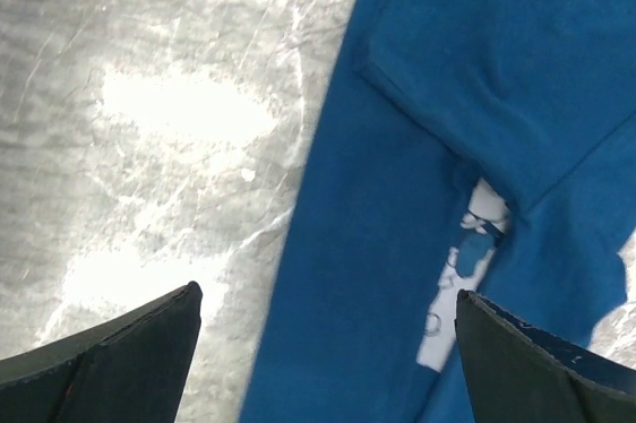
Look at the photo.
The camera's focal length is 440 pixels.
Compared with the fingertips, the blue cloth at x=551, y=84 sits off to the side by 12.8 cm right.
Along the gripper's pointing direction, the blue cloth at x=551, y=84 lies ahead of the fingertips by 16.4 cm.
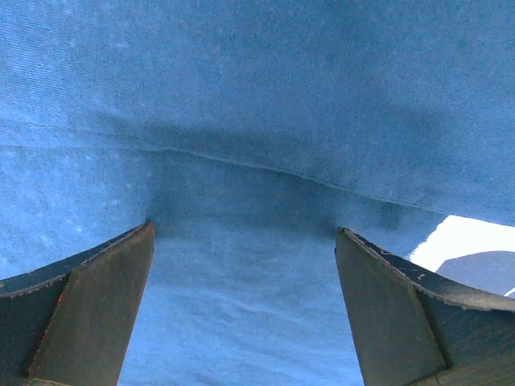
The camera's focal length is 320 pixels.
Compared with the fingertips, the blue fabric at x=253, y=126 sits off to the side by 0.4 cm right.
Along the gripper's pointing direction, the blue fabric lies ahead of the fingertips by 2.2 cm.
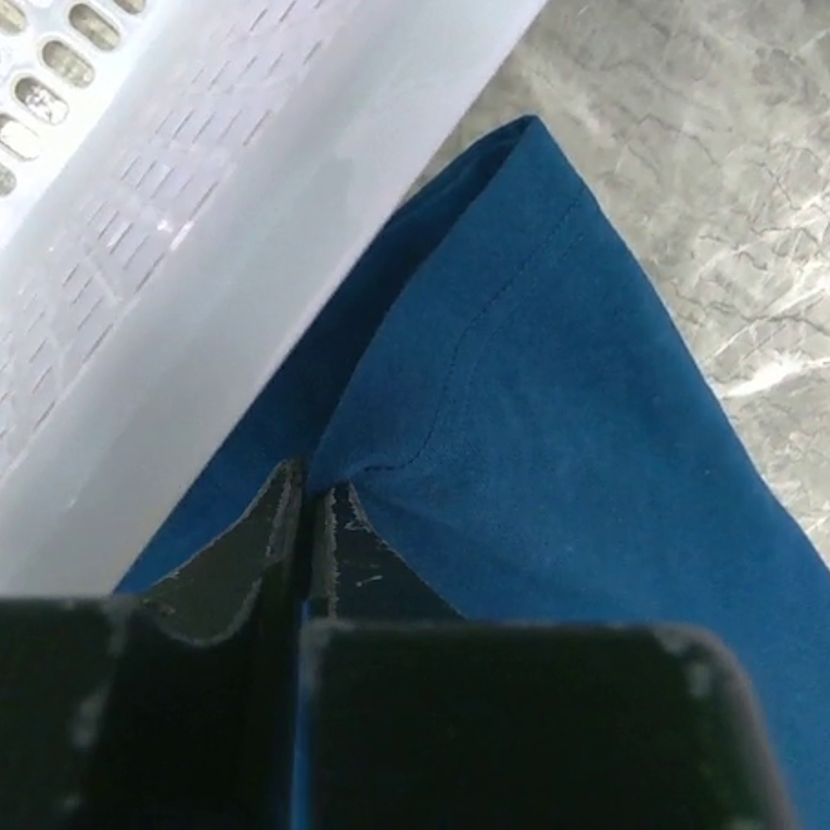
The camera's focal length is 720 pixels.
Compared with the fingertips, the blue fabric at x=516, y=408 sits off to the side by 5.2 cm right.
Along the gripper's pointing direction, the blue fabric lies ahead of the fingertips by 4.0 cm.
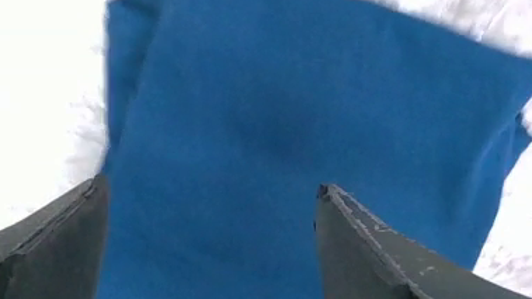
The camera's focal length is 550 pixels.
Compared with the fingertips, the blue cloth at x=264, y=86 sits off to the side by 2.1 cm right.
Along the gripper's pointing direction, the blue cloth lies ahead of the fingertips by 12.4 cm.
